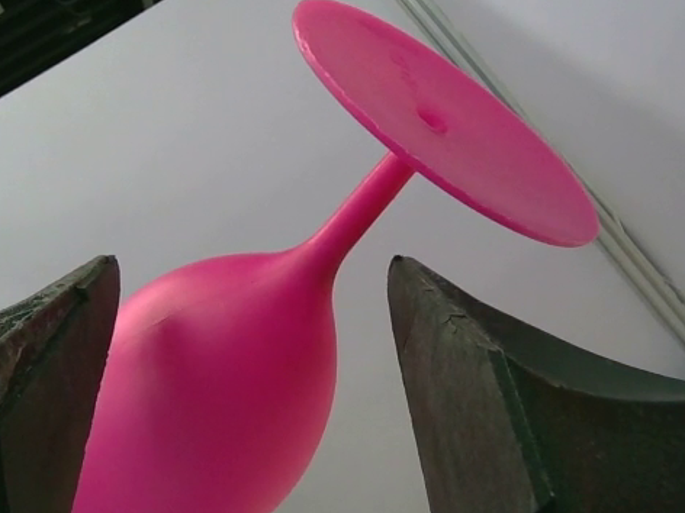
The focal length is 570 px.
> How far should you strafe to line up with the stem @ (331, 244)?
right 1.9 cm
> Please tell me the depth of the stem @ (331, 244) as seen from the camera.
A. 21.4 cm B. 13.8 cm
B
